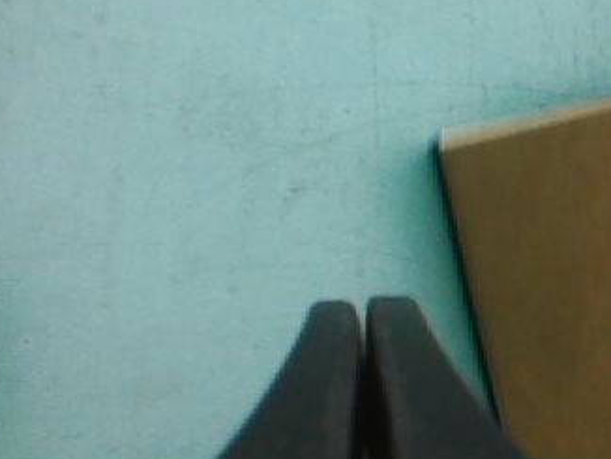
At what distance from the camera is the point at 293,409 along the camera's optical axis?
0.091m

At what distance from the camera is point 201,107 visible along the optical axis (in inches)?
11.17

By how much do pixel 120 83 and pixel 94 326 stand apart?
0.230 feet

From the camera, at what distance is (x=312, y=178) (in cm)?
30.1

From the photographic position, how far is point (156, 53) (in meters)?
0.278

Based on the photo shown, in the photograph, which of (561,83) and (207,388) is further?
(561,83)

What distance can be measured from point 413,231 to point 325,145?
0.044 metres

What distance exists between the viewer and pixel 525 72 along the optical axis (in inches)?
13.70

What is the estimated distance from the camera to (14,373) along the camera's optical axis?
10.05 inches

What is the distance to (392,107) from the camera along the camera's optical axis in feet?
1.042

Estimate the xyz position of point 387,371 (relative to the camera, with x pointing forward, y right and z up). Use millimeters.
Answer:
(98, 8, -15)

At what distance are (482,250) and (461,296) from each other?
0.070ft

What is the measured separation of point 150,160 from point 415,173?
3.73 inches

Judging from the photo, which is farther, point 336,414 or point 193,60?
point 193,60

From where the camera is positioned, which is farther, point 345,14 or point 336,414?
point 345,14

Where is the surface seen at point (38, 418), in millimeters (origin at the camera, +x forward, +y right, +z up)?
(258, -70, -49)

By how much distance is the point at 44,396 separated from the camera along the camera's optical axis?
259 millimetres

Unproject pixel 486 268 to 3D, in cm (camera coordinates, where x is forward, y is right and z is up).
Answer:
(31.5, 6.1, -1.3)

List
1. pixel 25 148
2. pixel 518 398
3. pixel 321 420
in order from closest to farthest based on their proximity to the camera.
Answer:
1. pixel 321 420
2. pixel 25 148
3. pixel 518 398

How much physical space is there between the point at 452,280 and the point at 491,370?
0.033 metres

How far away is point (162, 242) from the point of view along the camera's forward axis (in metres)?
0.276

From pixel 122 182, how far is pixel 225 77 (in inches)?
1.84

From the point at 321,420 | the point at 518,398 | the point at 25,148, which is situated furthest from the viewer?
the point at 518,398
